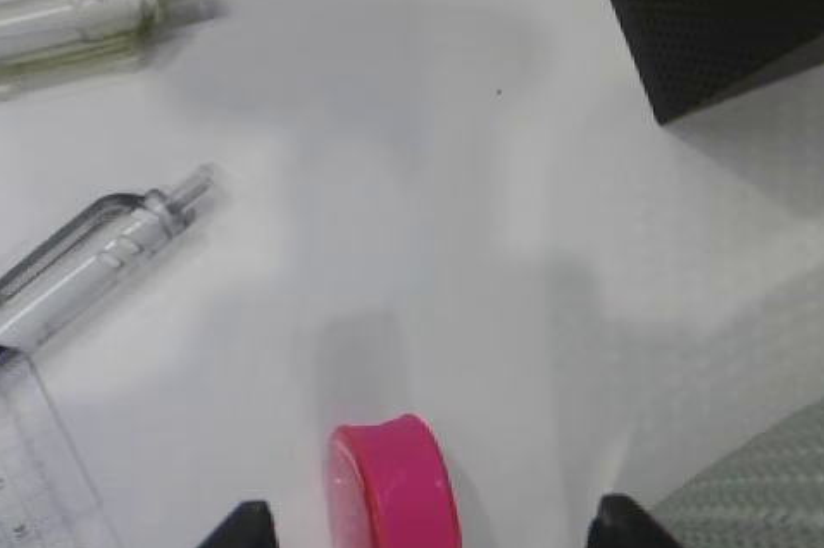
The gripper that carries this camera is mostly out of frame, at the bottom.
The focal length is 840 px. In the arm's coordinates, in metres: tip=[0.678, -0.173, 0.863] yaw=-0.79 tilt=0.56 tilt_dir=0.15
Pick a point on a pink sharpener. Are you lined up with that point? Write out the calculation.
Pink sharpener: at (390, 493)
Spot straight below the gripper: (321, 469)
Offset right in the image ≈ 0.010 m
Offset up in the image ≈ -0.003 m
Image right, in the arm's axes = (cos(yaw), sin(yaw)) = (cos(-0.79), sin(-0.79)) = (0.704, -0.710)
Image up, in the arm's axes = (-sin(yaw), cos(yaw)) = (0.710, 0.704)
Move = offset right × image right + offset up × image up = 0.010 × (0.704, -0.710) + (-0.003) × (0.710, 0.704) = (0.005, -0.009) m
Target = tip + move = (0.678, -0.173) + (0.005, -0.009) = (0.683, -0.182) m
Distance to move = √(0.005² + (-0.009)²) = 0.010 m
Lined up (within 0.02 m)? 0.010 < 0.02, so yes
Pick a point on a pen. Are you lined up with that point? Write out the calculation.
Pen: at (107, 243)
Spot straight below the gripper: (321, 469)
Offset right in the image ≈ -0.041 m
Offset up in the image ≈ 0.048 m
Image right, in the arm's axes = (cos(yaw), sin(yaw)) = (cos(-0.79), sin(-0.79)) = (0.704, -0.710)
Image up, in the arm's axes = (-sin(yaw), cos(yaw)) = (0.710, 0.704)
Move = offset right × image right + offset up × image up = -0.041 × (0.704, -0.710) + 0.048 × (0.710, 0.704) = (0.005, 0.063) m
Target = tip + move = (0.678, -0.173) + (0.005, 0.063) = (0.683, -0.110) m
Distance to move = √(0.005² + 0.063²) = 0.063 m
Lined up (within 0.02 m)? 0.063 ≥ 0.02, so no
